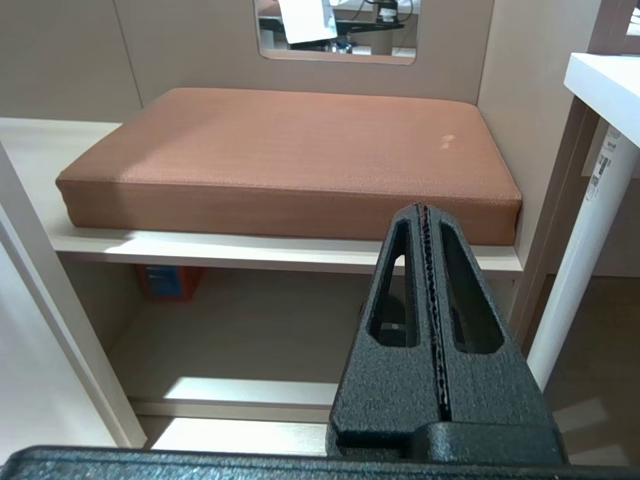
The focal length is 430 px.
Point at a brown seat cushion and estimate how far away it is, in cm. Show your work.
Position in the image: (261, 162)
Edge pixels: (82, 154), (509, 173)
Span in pixels = √((509 - 82)² + (173 - 154)²) = 427 px
Real span ≈ 64.2 cm
Depth = focal length × real span / span in pixels = 430 × 64.2 / 427 = 64.7 cm
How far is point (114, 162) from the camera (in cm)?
61.9
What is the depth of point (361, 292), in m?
1.04
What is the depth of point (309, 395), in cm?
82.4
